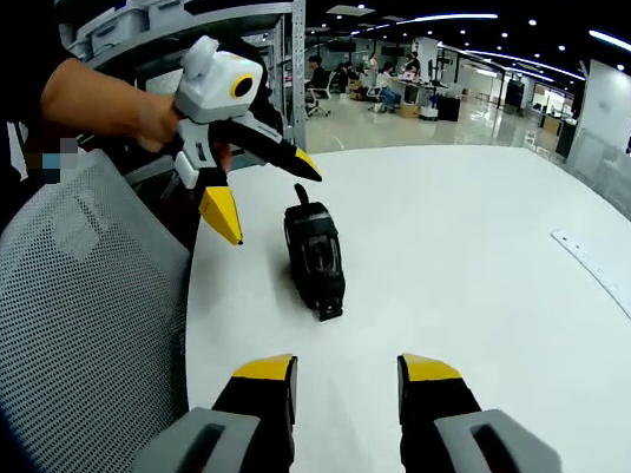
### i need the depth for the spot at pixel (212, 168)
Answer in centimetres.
I'd say 19.5 centimetres.

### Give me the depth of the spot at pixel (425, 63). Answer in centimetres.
It's roughly 432.5 centimetres from the lens.

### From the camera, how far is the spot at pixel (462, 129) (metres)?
The spot at pixel (462, 129) sits about 3.644 metres away.

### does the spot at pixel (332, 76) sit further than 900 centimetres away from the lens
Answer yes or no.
No.

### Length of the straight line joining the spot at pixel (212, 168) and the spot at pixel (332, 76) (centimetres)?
Looks like 580.3 centimetres.

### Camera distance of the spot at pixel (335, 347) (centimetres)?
Somewhere near 21.2 centimetres.

